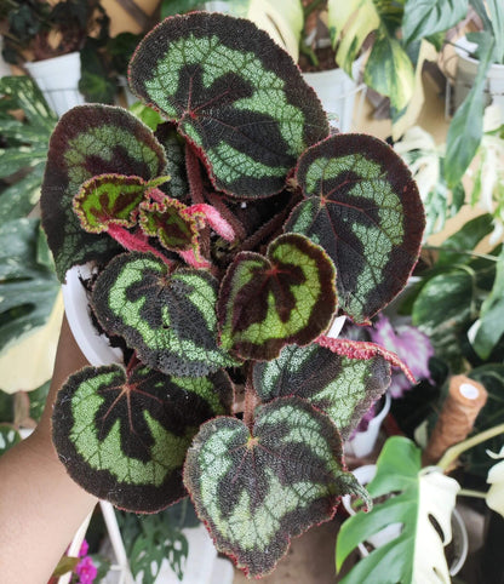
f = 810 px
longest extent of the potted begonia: 30.5 centimetres
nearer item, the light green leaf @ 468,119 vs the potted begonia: the potted begonia
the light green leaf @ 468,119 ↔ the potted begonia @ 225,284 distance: 41.8 centimetres
